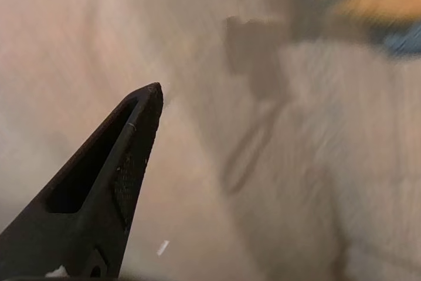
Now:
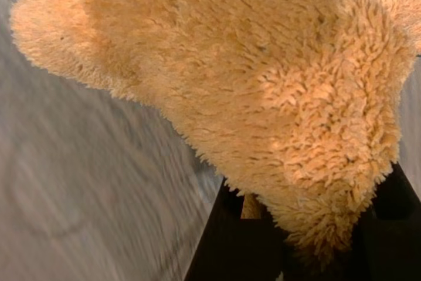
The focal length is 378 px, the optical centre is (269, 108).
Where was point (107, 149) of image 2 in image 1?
out of view
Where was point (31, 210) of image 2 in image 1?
[111, 52]
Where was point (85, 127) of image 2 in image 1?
out of view
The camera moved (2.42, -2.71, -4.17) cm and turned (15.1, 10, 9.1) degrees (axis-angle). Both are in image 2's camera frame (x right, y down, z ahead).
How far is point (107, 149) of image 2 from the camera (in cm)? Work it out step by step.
Match in image 1: out of view, so can't triangulate
Depth by eye ≈ 25.4 cm
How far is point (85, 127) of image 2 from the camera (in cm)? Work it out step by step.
Match in image 1: out of view, so can't triangulate
Depth by eye ≈ 24.6 cm
